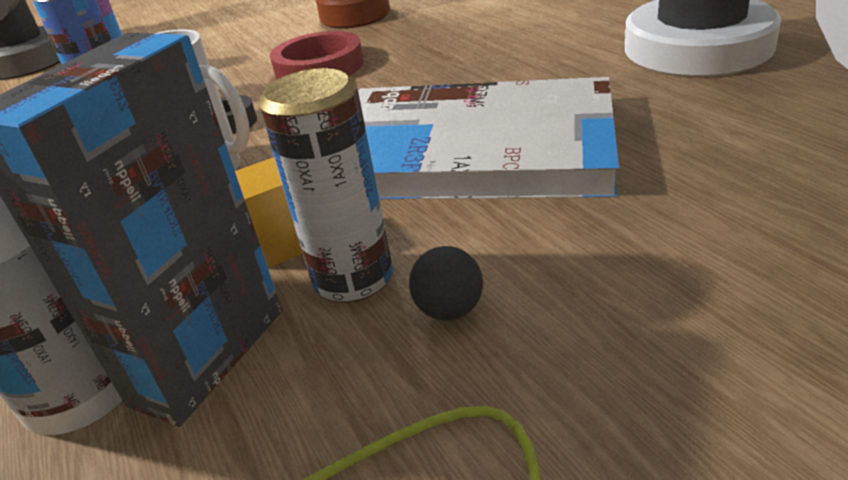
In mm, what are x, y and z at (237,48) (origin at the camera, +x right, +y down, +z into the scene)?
(-236, -242, 835)

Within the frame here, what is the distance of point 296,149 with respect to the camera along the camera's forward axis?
34.4cm

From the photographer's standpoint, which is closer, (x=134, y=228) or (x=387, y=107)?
(x=134, y=228)

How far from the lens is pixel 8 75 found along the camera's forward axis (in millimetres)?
845

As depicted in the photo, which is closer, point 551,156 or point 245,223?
point 245,223

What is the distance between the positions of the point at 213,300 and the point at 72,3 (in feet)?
1.381

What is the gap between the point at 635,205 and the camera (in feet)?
1.493

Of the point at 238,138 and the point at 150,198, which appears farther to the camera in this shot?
the point at 238,138

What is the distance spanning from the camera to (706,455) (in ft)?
0.968

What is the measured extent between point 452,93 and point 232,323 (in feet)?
1.009

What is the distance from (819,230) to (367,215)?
10.98 inches

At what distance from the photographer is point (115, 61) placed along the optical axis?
290 mm

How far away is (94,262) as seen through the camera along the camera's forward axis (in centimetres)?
28.3

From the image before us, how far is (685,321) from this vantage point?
362mm

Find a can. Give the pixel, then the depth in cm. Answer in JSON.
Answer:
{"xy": [329, 181], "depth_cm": 35.5}

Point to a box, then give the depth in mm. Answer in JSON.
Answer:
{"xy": [138, 217], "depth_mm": 300}

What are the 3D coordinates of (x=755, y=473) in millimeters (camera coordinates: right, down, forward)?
(143, 101, 285)

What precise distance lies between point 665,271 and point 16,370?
355 millimetres

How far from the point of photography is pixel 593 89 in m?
0.555
